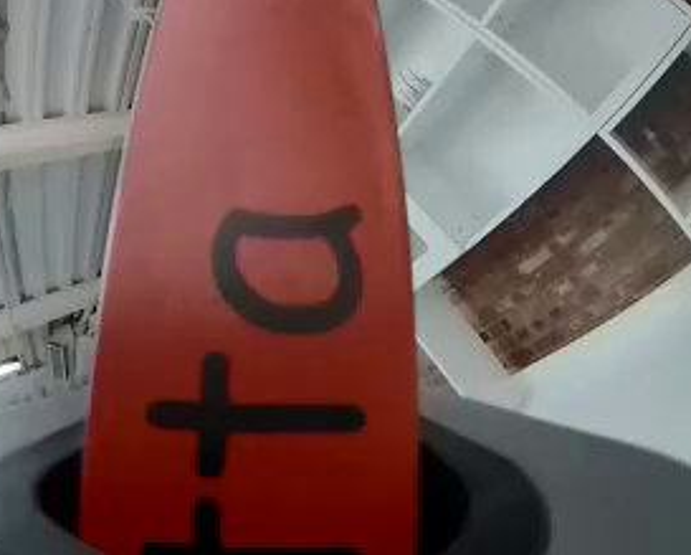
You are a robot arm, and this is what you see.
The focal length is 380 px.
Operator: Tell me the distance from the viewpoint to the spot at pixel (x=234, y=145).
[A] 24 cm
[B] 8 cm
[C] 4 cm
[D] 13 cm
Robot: B
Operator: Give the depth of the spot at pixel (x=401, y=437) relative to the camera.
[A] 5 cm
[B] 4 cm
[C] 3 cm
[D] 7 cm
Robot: D
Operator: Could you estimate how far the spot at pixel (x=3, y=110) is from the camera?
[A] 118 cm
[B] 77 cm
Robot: A
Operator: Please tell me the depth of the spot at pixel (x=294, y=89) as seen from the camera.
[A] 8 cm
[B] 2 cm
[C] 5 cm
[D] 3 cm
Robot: A
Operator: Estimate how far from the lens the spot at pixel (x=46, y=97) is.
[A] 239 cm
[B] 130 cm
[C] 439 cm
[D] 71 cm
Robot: B
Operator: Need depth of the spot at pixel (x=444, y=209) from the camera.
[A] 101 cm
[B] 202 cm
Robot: A
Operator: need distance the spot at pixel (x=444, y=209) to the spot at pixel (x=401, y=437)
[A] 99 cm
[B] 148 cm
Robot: A
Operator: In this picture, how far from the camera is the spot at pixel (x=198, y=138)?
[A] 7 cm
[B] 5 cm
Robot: A
